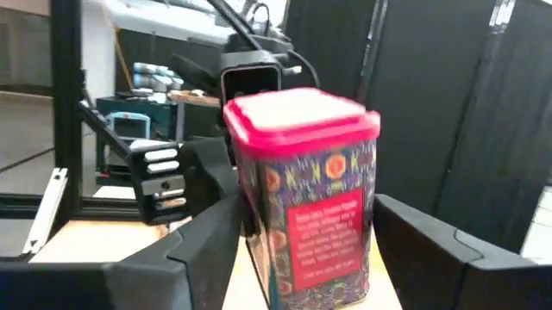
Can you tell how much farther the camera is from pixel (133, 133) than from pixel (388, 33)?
4ft.
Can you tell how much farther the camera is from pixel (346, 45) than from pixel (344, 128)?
4ft.
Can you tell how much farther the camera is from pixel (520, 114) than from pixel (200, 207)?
4ft.
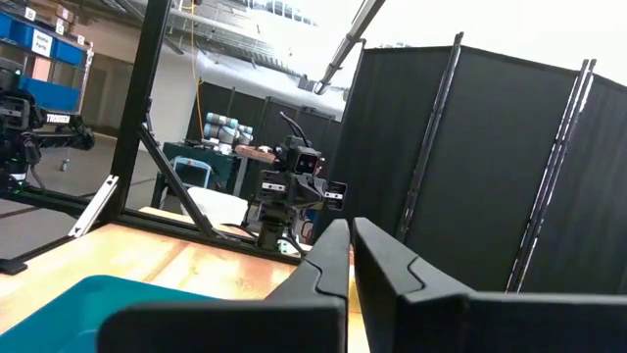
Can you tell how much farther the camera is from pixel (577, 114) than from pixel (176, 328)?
4ft.
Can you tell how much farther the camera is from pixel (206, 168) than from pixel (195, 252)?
6ft.
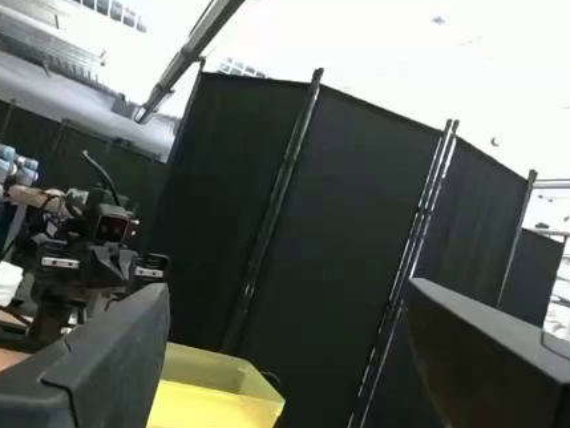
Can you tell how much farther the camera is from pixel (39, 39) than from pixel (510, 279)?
6ft.
